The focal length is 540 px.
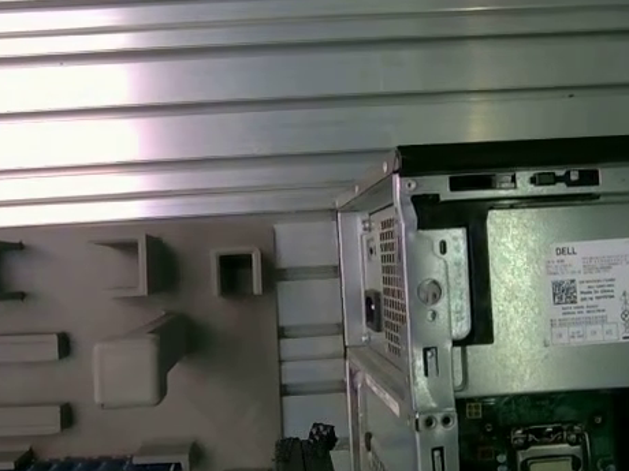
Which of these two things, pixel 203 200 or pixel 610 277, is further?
pixel 203 200

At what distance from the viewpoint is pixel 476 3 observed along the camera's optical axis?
1.315ft

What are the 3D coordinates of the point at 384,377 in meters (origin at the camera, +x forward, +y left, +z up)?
(0.269, -0.034, -0.070)

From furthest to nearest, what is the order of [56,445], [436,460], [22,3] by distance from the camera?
1. [22,3]
2. [56,445]
3. [436,460]

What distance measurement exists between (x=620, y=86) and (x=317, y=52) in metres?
0.22

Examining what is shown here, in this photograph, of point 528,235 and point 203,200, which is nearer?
point 528,235

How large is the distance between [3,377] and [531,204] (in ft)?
1.10

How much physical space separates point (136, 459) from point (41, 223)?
6.73 inches

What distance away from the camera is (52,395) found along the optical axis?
0.34m

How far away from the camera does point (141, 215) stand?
14.43 inches

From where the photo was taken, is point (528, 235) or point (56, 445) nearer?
point (528, 235)

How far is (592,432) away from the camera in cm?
37.2

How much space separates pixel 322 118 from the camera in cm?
38.4

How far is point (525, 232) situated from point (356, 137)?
181 millimetres

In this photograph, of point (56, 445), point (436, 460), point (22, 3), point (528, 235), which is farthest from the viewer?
point (22, 3)

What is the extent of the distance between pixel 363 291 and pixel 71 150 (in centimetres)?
22.2

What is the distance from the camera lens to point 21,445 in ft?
1.11

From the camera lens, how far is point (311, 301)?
375 millimetres

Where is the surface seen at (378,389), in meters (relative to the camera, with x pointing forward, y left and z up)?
(0.268, -0.031, -0.076)

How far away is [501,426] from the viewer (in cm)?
36.5

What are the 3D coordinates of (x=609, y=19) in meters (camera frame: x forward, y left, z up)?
(0.411, -0.213, 0.156)

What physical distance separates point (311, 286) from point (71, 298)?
16.3 centimetres

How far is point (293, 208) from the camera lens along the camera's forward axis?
0.38m
